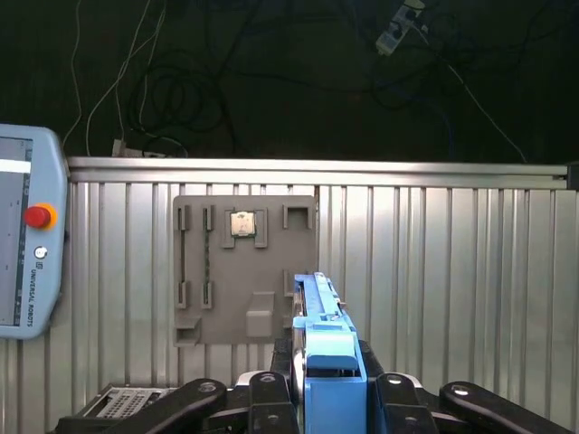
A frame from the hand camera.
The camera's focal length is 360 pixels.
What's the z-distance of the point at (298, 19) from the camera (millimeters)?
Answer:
About 1348 mm
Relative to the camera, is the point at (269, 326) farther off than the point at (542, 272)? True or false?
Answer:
False
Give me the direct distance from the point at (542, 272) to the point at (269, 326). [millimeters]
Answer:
About 440 mm
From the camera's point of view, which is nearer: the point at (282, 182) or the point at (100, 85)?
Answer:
The point at (282, 182)
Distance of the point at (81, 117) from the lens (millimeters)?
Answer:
About 1350 mm
